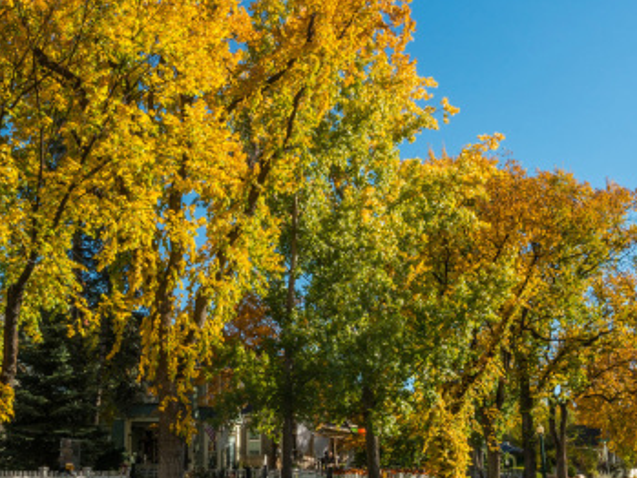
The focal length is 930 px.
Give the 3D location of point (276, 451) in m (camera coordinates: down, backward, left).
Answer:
(12.18, -54.15, 2.56)

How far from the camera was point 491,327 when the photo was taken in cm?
3962

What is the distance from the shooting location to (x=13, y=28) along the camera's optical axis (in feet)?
56.9

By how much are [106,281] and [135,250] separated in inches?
709

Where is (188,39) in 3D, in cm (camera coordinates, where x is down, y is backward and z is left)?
(-420, -1917, 274)

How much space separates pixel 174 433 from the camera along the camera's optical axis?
23761 millimetres

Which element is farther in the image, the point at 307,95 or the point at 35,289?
the point at 307,95

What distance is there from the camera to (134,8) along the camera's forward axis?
17.9 m

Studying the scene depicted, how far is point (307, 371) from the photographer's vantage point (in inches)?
1075

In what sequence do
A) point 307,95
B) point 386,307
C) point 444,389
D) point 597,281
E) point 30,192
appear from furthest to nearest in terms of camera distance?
1. point 597,281
2. point 444,389
3. point 386,307
4. point 307,95
5. point 30,192

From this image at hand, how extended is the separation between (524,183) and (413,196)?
1111 centimetres

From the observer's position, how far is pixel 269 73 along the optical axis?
24201 mm

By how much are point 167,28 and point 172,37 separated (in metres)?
0.21

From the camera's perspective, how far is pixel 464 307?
33.4m

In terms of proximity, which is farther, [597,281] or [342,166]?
[597,281]

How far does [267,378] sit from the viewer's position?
1061 inches

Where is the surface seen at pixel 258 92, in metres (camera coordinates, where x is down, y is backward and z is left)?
(-3.85, -24.10, 1.61)

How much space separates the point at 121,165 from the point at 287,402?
39.6 ft

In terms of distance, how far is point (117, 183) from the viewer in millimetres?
18286

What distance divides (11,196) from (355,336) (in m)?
12.7

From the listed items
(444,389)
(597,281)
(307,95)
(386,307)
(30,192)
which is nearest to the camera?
(30,192)

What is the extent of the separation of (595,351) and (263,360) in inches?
977

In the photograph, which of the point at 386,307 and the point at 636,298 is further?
the point at 636,298
